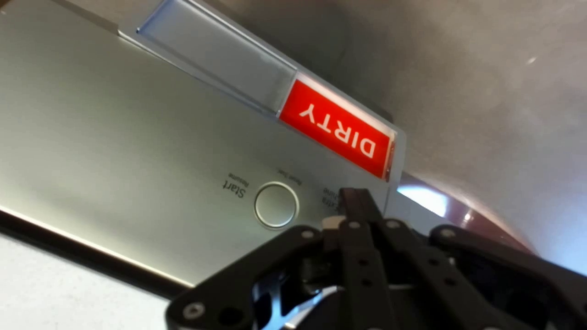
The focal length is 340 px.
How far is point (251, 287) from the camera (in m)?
0.093
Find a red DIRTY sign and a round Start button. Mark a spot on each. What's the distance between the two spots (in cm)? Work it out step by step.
Red DIRTY sign: at (337, 128), depth: about 20.9 cm
Round Start button: at (276, 205), depth: about 16.4 cm
Difference across the image: about 5.6 cm
Depth difference = 20.9 - 16.4 = 4.5 cm
Total distance = sqrt(difference across the image^2 + depth difference^2) = sqrt(5.6^2 + 4.5^2) = 7.2 cm
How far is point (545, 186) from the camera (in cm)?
103.6
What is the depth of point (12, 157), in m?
0.132
